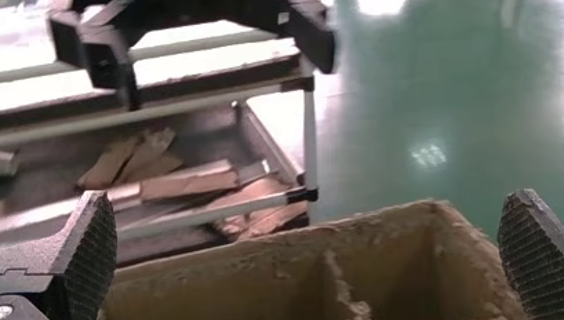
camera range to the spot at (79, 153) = 174 centimeters.
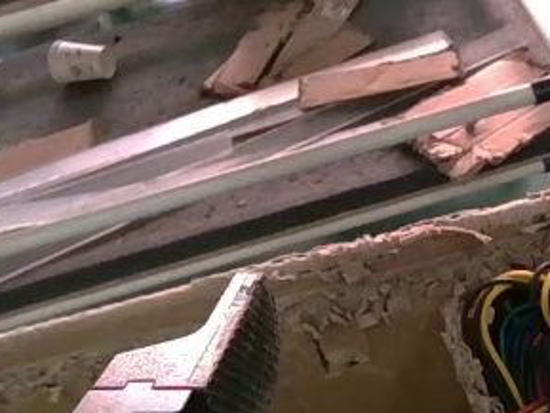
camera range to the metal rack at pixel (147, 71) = 156 centimeters.
